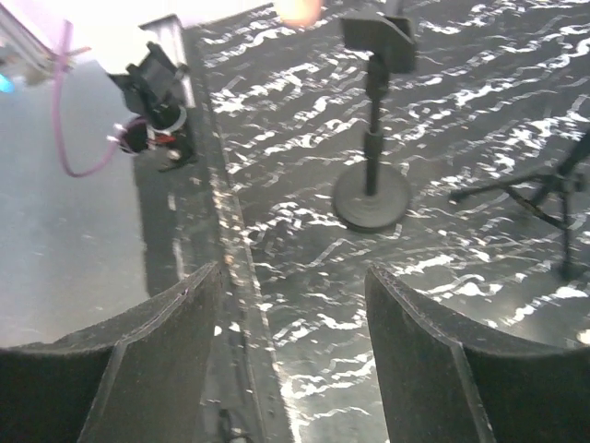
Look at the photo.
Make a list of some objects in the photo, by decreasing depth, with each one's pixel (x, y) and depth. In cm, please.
- black tripod: [370, 197]; 49.8 cm
- black round-base stand: [360, 211]; 49.2 cm
- black tripod: [562, 180]; 38.0 cm

